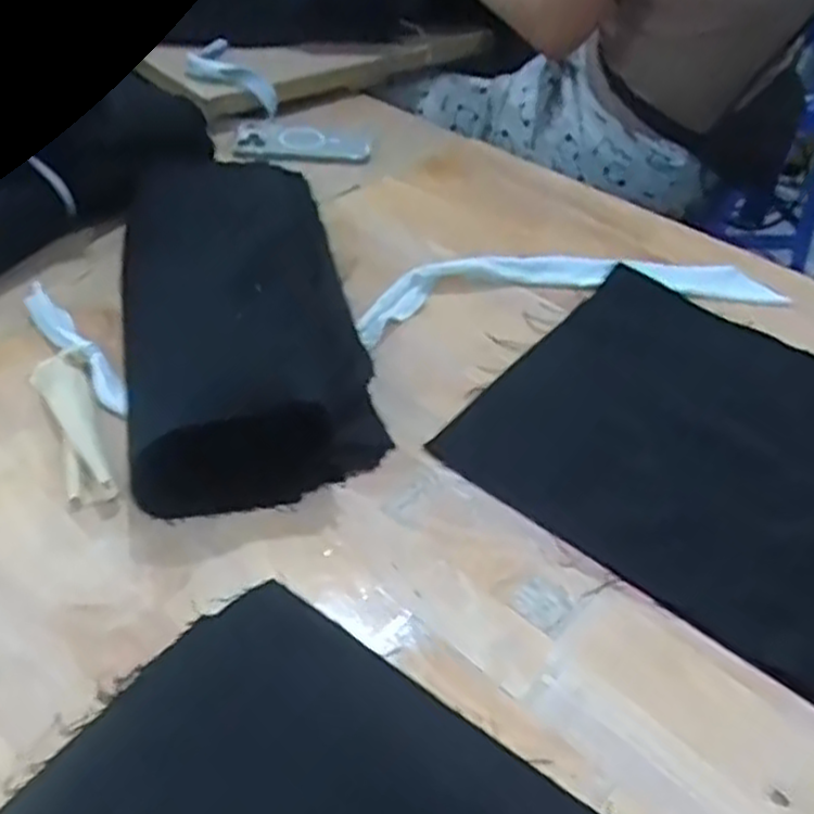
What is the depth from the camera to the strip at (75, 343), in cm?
64.2
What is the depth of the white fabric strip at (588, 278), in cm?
74.4
